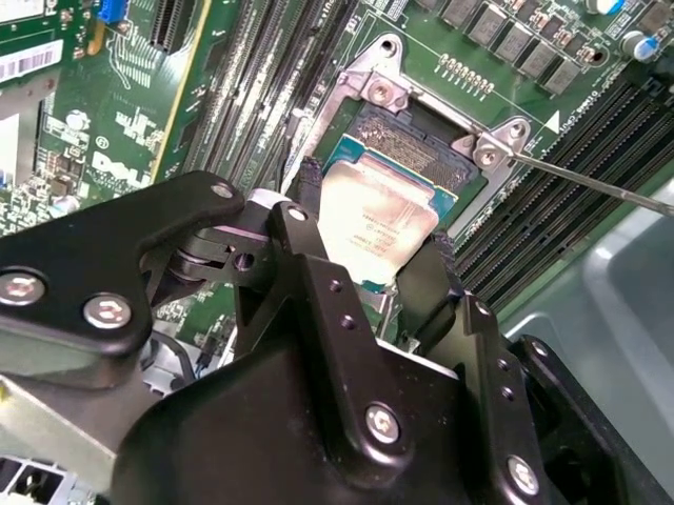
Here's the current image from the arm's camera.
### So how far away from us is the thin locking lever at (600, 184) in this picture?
114 millimeters

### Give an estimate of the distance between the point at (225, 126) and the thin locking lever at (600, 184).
126 millimeters

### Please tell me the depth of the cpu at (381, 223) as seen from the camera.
146 millimeters

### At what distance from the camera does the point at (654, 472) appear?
124 millimeters

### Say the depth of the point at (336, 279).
87 millimeters

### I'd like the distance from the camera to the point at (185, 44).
146 millimeters

